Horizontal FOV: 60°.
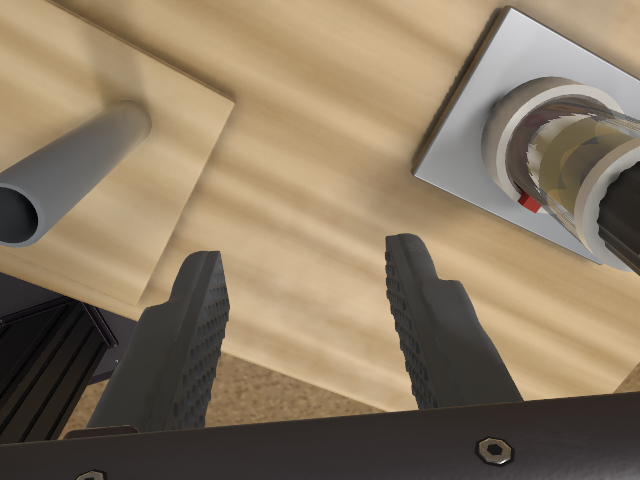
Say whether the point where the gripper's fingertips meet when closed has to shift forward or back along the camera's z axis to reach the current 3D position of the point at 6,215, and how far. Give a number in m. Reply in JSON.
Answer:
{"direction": "forward", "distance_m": 0.044}

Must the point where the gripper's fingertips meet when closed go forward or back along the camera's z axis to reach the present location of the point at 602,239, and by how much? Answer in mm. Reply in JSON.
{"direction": "forward", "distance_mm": 71}

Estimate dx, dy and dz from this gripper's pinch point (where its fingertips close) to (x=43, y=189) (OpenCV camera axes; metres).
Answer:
(-0.094, -0.027, 0.032)

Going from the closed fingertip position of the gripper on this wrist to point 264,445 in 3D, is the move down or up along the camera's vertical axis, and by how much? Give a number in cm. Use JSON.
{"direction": "down", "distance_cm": 1.7}

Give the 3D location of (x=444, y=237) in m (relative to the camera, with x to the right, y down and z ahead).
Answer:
(0.085, -0.002, 0.375)

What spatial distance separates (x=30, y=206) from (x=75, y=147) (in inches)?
1.21

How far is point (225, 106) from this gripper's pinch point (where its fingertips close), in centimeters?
19.2

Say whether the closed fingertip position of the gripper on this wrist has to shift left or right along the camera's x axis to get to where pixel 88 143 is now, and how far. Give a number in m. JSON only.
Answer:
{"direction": "left", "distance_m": 0.098}

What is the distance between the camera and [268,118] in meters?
0.34

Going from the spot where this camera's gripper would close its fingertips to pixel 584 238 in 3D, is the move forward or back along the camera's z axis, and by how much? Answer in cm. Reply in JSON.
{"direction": "forward", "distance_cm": 7.1}

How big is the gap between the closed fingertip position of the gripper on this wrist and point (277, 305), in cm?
23.5

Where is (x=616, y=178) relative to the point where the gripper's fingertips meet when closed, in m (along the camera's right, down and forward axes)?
(0.124, -0.034, 0.059)

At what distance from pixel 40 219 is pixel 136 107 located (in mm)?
140

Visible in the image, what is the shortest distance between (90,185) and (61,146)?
0.02 metres

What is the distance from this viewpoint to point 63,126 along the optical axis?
1.078 feet

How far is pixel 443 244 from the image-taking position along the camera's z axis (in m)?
0.38

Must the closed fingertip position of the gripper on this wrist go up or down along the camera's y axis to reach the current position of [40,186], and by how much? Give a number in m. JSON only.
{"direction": "up", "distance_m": 0.029}

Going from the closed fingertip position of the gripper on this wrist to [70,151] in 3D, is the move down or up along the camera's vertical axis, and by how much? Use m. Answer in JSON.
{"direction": "up", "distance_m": 0.046}

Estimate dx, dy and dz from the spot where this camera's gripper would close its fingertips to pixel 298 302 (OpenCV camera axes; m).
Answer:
(-0.011, 0.035, 0.230)

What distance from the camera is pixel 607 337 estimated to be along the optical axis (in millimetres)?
413
